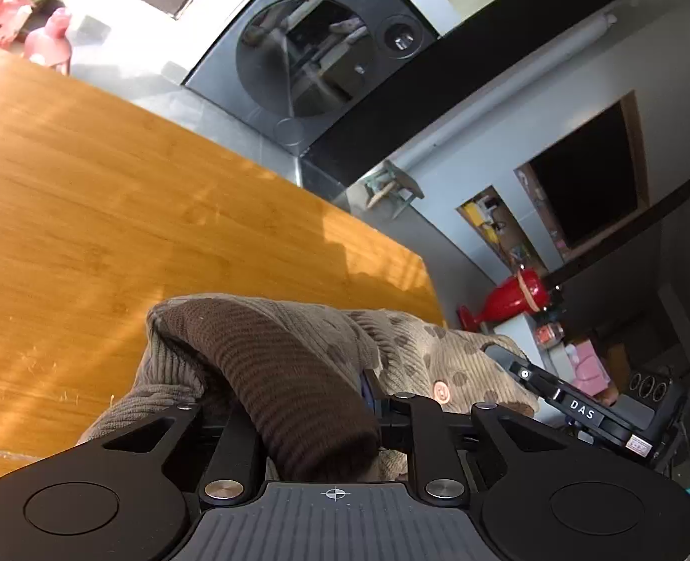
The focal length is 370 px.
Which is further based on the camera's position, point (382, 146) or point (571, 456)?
point (382, 146)

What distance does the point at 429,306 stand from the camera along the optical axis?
493mm

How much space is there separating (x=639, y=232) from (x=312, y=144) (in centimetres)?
368.4

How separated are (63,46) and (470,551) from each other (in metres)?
1.015

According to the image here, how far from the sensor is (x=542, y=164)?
7.775 ft

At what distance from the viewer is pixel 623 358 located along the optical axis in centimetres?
301.7

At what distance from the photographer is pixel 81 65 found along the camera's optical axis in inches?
34.32

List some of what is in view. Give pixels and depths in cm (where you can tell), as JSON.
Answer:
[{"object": "brown ribbed knit garment", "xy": [282, 354]}, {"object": "red vase", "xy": [513, 300], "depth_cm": 190.1}, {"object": "wooden table", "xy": [82, 199], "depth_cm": 17.9}]

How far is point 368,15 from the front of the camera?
1119mm

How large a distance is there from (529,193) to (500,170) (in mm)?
429

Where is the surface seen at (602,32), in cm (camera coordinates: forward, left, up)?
(135.8, -143.8, 138.0)

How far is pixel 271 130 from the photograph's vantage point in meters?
1.475

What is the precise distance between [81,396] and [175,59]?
4.858 feet

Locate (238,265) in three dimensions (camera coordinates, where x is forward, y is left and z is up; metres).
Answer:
(0.258, 0.075, 0.011)

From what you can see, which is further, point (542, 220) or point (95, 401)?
point (542, 220)

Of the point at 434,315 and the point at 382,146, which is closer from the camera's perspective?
the point at 434,315

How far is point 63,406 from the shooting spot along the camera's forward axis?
4.84 inches

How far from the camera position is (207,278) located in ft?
0.756
